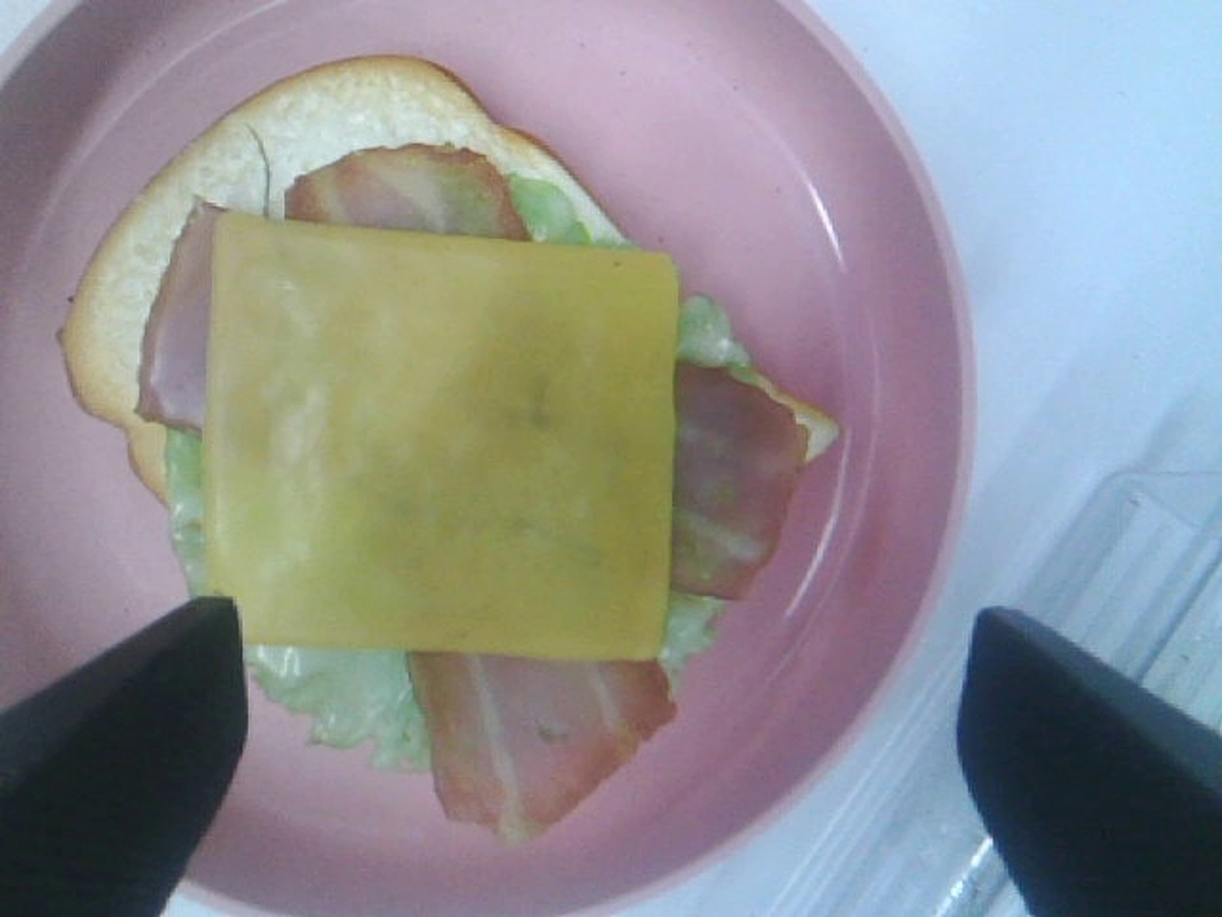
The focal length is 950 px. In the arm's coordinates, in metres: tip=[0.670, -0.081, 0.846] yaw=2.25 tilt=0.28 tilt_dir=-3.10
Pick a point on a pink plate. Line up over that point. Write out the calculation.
Pink plate: pixel (722, 125)
Where the gripper would land: (548, 537)
Gap right in the image ~ 0.042 m
Gap up in the image ~ 0.083 m
Image right, in the arm's axes = (cos(yaw), sin(yaw)) = (cos(2.25), sin(2.25)) = (-0.628, 0.778)
Image up, in the arm's axes = (-sin(yaw), cos(yaw)) = (-0.778, -0.628)
Move = gap right * image right + gap up * image up = 0.042 * (-0.628, 0.778) + 0.083 * (-0.778, -0.628) = (-0.091, -0.019) m
Target = tip + move = (0.670, -0.081) + (-0.091, -0.019) = (0.579, -0.100) m
Length of the move = sqrt((-0.091)**2 + (-0.019)**2) = 0.093 m
Lined up before moving (within 0.02 m)? 0.093 >= 0.02, so no
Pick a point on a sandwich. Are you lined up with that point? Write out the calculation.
Sandwich: pixel (367, 167)
Where the gripper would land: (548, 537)
Gap right in the image ~ -0.032 m
Gap up in the image ~ 0.070 m
Image right, in the arm's axes = (cos(yaw), sin(yaw)) = (cos(2.25), sin(2.25)) = (-0.628, 0.778)
Image up, in the arm's axes = (-sin(yaw), cos(yaw)) = (-0.778, -0.628)
Move = gap right * image right + gap up * image up = -0.032 * (-0.628, 0.778) + 0.070 * (-0.778, -0.628) = (-0.034, -0.069) m
Target = tip + move = (0.670, -0.081) + (-0.034, -0.069) = (0.636, -0.150) m
Length of the move = sqrt((-0.034)**2 + (-0.069)**2) = 0.077 m
Lined up (within 0.02 m)? 0.077 >= 0.02, so no
